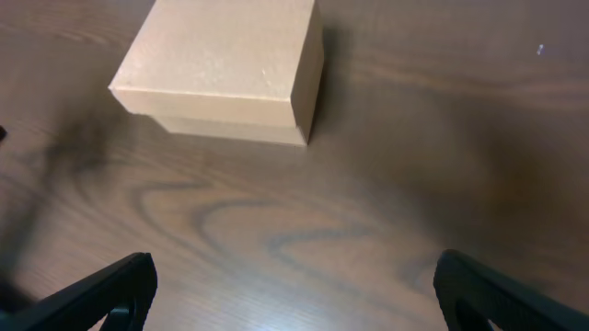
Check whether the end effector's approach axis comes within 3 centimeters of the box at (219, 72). No.
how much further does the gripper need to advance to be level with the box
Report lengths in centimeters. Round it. Approx. 22 centimeters.
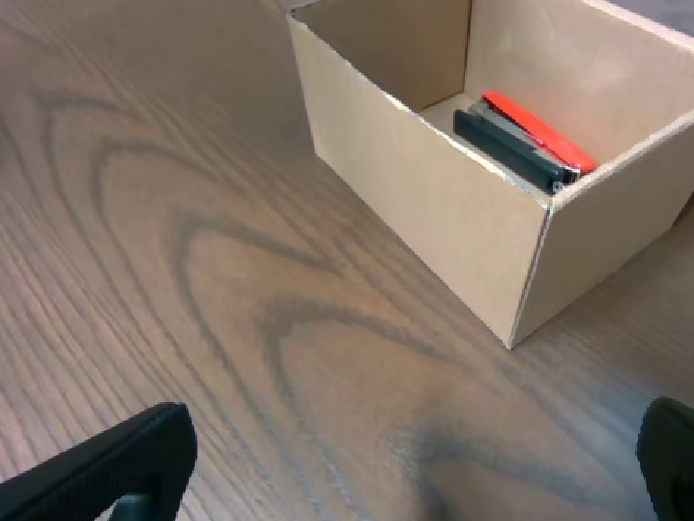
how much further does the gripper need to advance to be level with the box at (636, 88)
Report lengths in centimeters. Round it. Approx. 20 centimeters.
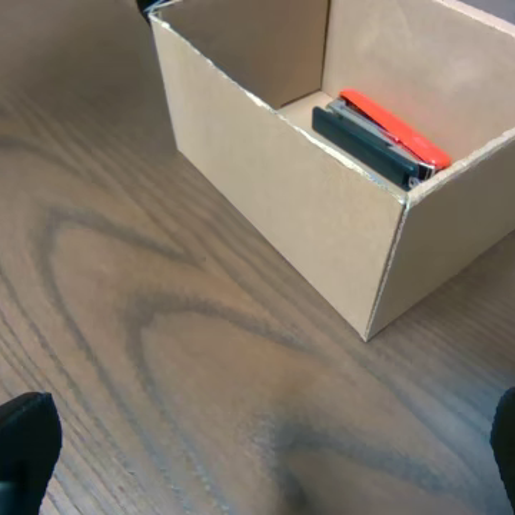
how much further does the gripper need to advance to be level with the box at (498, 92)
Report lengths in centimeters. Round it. Approx. 19 centimeters.
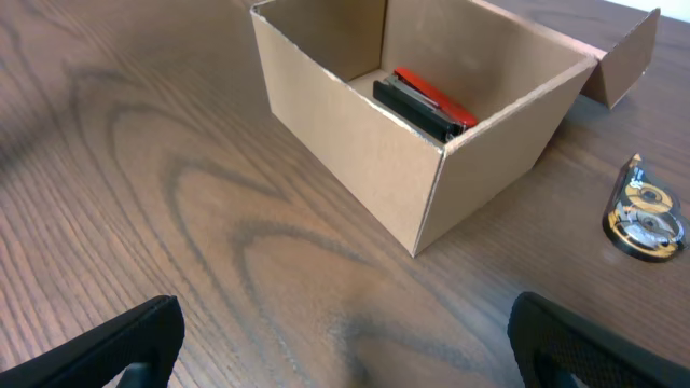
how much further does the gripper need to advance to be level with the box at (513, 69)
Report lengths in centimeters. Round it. Approx. 19 centimeters.
